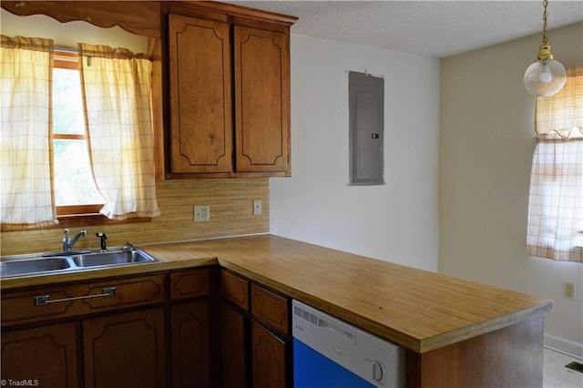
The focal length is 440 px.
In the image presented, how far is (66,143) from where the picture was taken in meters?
2.67

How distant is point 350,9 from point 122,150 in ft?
5.48

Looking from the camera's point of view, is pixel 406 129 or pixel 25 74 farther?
pixel 406 129

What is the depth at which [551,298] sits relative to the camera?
333cm

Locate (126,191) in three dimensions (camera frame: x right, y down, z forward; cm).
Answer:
(-102, -1, 272)

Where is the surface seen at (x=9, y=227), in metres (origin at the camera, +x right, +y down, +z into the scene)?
(-1.55, 0.18, 2.44)

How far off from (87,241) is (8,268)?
0.43 metres

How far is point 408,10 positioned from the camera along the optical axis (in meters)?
2.81

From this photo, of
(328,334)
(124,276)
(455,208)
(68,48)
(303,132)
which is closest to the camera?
(328,334)

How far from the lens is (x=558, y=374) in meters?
2.92

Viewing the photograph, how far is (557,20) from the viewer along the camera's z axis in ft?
10.00

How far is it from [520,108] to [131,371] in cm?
329

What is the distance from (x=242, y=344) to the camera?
2205 millimetres

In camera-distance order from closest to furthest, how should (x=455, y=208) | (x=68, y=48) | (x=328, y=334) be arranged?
(x=328, y=334)
(x=68, y=48)
(x=455, y=208)

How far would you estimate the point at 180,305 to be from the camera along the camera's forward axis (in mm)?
2367

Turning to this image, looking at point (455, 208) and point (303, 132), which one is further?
point (455, 208)

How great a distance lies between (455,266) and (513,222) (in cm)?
73

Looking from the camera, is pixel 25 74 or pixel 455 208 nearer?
pixel 25 74

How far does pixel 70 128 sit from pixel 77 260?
0.80 metres

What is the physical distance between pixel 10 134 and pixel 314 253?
180 centimetres

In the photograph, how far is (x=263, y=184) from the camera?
322cm

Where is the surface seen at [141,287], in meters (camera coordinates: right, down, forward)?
(-0.76, 0.48, 2.26)

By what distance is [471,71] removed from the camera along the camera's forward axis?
3.85 m
